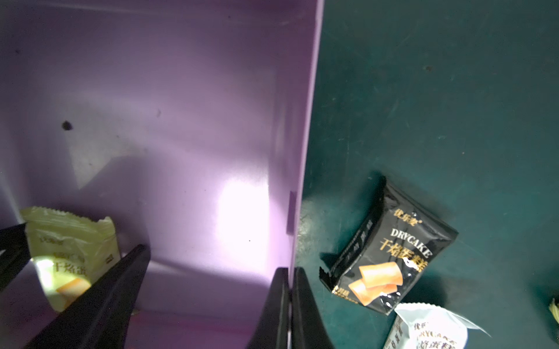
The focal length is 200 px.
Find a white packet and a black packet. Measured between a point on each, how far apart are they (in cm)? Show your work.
White packet: pixel (424, 329), depth ≈ 13.1 cm
Black packet: pixel (389, 251), depth ≈ 11.5 cm
Offset in the image plane ≈ 6.4 cm
Depth offset = 13.1 - 11.5 = 1.6 cm
Total distance = √(offset in the image plane² + depth offset²) = √(6.4² + 1.6²) = 6.6 cm
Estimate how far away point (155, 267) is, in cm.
14.5
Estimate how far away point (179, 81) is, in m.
0.111
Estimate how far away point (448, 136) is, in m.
0.112
